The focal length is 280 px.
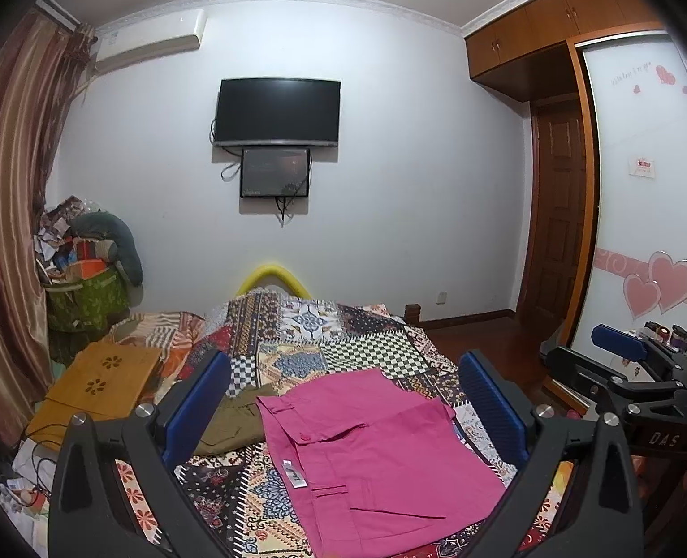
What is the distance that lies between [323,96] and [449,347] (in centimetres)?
184.0

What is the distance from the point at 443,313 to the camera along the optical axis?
208.5 centimetres

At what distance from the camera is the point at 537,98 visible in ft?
4.945

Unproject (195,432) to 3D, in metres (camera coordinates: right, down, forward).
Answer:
(-0.052, 0.055, 0.076)

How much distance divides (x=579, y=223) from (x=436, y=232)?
114.8 centimetres

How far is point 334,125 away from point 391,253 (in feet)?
2.972

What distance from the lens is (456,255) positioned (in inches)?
77.03

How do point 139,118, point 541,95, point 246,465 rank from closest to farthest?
point 246,465 → point 139,118 → point 541,95

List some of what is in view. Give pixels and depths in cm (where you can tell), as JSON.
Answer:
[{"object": "small bamboo lap table", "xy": [102, 388]}, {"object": "patchwork bedspread", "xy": [339, 338], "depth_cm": 81.6}, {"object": "olive-green garment", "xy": [231, 419], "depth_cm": 45.4}]

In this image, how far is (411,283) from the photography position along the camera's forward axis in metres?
1.928

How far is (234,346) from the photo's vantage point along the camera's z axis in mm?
718

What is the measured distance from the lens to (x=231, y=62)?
120.8 centimetres

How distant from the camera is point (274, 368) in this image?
0.635 meters

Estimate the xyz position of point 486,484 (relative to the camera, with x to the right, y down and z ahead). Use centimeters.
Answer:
(21.8, 31.7, 29.2)

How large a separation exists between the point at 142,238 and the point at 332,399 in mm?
1595

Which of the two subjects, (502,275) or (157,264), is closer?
(157,264)

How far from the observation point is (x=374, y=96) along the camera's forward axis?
1479mm

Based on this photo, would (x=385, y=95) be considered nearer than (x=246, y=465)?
No
